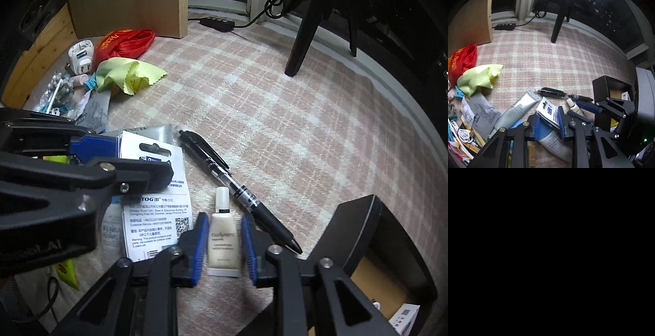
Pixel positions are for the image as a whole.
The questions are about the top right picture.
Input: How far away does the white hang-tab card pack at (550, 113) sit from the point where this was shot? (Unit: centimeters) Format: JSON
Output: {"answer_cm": 11.0}
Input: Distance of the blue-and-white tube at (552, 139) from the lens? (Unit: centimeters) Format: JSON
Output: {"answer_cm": 10.5}
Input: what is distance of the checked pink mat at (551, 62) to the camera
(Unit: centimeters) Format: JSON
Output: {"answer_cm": 17.7}
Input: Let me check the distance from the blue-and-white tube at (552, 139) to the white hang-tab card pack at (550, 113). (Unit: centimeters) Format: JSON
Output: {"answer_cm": 4.4}
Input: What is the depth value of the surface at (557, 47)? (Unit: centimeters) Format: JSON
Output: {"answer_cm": 19.3}
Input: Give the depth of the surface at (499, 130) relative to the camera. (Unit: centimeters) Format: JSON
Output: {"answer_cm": 6.4}
